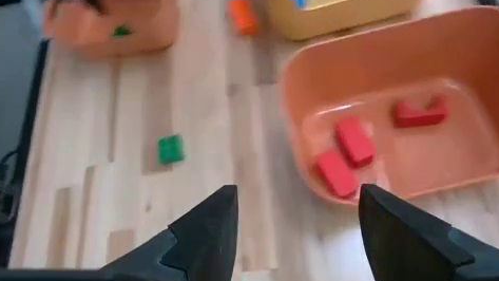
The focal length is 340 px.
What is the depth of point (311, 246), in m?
0.41
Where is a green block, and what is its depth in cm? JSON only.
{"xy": [170, 145], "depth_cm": 47.6}
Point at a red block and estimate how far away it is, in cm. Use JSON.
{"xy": [334, 170], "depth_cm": 41.6}
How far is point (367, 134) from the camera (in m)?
0.46
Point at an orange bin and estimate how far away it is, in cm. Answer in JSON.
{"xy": [467, 56], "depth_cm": 43.0}
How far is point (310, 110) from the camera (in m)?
0.47
